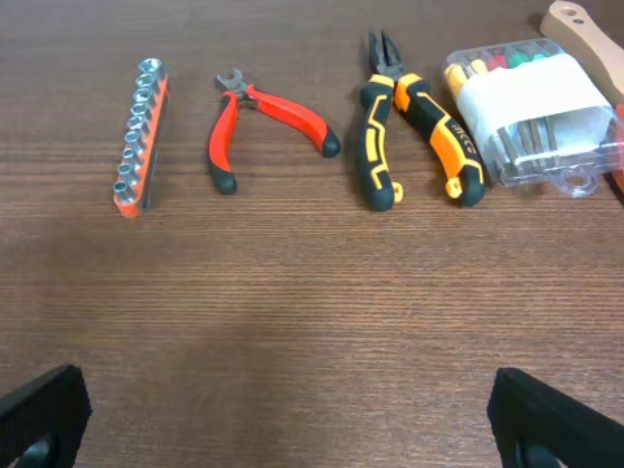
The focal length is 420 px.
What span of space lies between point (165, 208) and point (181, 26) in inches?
7.60

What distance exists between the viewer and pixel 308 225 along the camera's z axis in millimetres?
236

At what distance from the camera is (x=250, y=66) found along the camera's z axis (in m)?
0.315

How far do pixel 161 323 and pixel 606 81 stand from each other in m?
0.309

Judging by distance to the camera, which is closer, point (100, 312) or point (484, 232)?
point (100, 312)

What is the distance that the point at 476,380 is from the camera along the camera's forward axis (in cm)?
19.2

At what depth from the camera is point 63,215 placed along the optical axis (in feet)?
0.790

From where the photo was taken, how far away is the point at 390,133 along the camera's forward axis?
27.5 centimetres

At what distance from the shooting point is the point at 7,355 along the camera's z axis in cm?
19.5

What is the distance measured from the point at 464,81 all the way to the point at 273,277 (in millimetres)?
175

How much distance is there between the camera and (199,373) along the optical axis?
19.2cm

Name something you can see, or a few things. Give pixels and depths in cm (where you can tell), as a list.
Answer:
- socket bit rail (142, 137): 25.6 cm
- clear bit case (534, 117)

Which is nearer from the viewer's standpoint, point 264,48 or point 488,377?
point 488,377

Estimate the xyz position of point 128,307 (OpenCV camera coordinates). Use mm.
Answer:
(-94, 38, 209)

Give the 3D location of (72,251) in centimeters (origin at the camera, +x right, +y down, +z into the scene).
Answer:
(-13.5, 1.0, 22.7)

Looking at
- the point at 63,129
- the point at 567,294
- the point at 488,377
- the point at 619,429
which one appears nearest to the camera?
the point at 619,429

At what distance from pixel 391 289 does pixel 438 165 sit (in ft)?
0.295

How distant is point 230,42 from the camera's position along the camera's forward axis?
0.333m
